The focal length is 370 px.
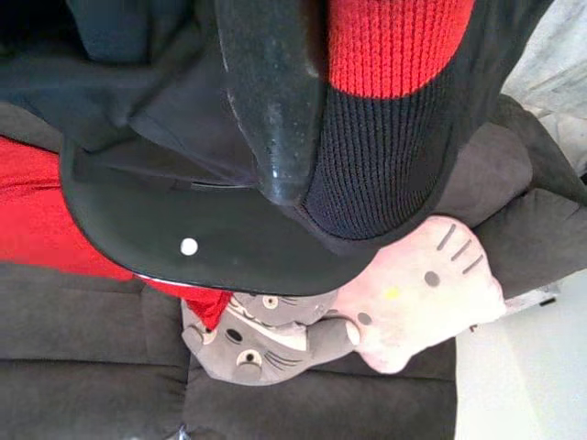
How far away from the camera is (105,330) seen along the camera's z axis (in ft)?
2.947

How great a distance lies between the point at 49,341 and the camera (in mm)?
869

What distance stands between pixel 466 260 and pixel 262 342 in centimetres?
50.4

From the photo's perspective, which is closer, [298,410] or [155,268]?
[155,268]

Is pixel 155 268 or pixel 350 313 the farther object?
pixel 350 313

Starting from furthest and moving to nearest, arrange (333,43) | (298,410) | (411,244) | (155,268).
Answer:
(298,410) > (411,244) > (155,268) > (333,43)

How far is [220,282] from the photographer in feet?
1.427

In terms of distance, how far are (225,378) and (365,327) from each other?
14.56 inches

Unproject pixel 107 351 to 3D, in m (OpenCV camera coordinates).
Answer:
(-0.469, 0.319, 0.902)

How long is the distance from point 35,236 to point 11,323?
28.2 cm

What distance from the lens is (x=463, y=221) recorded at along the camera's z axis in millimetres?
864

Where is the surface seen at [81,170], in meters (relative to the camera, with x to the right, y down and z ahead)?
(-0.226, -0.058, 0.382)

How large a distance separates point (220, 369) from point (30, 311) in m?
0.474

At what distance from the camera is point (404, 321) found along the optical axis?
2.821ft

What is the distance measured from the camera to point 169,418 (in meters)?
0.939

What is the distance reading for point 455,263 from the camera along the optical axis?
0.812 metres

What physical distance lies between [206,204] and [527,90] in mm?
1119

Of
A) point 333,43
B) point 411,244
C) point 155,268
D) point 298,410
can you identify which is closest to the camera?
point 333,43

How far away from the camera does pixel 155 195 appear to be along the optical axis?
403 mm

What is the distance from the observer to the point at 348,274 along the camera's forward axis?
48.1 centimetres

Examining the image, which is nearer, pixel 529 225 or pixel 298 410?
pixel 529 225

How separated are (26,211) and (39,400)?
48.9 centimetres

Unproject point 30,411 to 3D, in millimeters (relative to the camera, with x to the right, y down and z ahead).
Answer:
(-619, 438, 841)
